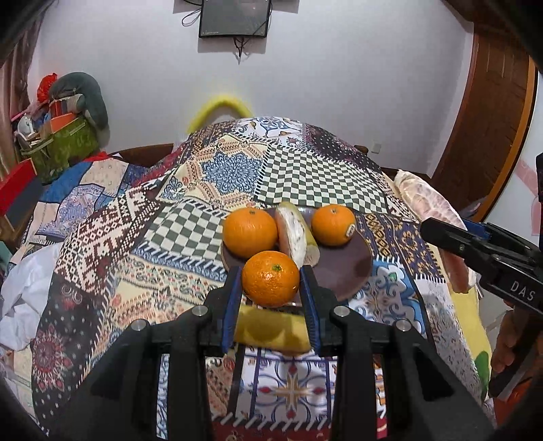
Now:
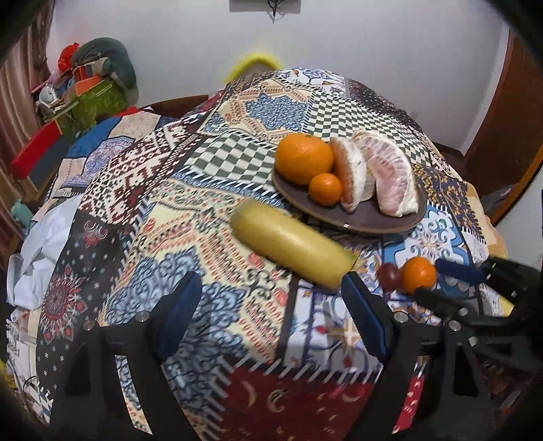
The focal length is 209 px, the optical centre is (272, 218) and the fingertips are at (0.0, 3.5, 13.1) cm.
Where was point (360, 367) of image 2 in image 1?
[303, 418]
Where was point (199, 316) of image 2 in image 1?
[164, 380]
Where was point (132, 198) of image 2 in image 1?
[100, 269]
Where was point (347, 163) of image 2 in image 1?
[287, 239]
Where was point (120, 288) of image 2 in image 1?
[99, 352]
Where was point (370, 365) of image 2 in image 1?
[313, 416]
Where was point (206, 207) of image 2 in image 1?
[163, 286]
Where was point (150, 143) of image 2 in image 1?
[113, 211]
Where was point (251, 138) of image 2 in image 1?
[205, 206]
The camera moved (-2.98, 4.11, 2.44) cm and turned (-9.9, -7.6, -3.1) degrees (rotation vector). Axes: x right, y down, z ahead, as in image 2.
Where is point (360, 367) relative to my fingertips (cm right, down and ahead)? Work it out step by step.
In image 1: (303, 418)
Lens distortion: too large to triangulate
Depth: about 11.3 cm
Right of the camera: about 6.4 cm
Down from the camera: about 10.8 cm
Offset = (right, down, depth) - fingertips = (6.4, 10.8, 11.3) - (0.0, 3.5, 13.1) = (6.4, 7.3, -1.8) cm
If I closed now, would that point be between the fingertips? no
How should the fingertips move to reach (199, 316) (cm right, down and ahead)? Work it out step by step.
In image 1: (164, 380)
Lens distortion: too large to triangulate
Depth: about 13.1 cm
Right of the camera: about -5.2 cm
Down from the camera: about 7.0 cm
Offset = (right, down, depth) - fingertips = (-5.2, 7.0, 13.1) - (0.0, 3.5, 13.1) = (-5.2, 3.5, 0.0) cm
If I closed now, would that point be between the fingertips? no
